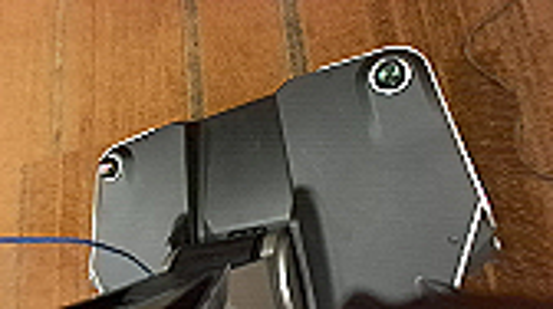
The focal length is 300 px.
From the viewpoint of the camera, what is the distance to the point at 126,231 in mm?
543

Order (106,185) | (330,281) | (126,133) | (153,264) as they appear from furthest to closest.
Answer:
(126,133), (106,185), (153,264), (330,281)

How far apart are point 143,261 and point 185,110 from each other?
1.616 ft

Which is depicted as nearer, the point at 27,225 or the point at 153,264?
the point at 153,264

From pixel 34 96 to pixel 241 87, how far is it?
873 millimetres

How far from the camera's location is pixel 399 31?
2.250 feet

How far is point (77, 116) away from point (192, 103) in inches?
18.42

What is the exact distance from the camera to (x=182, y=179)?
1.708 feet

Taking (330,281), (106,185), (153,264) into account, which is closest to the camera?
(330,281)

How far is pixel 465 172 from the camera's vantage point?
367mm

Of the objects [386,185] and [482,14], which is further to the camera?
[482,14]

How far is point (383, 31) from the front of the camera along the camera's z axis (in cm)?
69.6

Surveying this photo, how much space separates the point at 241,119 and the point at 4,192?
41.71 inches

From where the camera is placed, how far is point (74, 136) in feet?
3.360

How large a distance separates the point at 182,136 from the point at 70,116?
0.739m

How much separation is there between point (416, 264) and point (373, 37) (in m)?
0.542

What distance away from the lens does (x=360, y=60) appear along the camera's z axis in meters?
0.446

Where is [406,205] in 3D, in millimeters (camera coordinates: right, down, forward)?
(167, 66, 381)

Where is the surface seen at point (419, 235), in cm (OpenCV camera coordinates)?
(17.7, 10.0, 36.7)

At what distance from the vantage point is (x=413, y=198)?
381 mm

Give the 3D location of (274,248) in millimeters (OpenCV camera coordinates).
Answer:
(-2, 109, 344)

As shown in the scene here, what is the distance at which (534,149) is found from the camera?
57.3cm

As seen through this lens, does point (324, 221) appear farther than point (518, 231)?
No
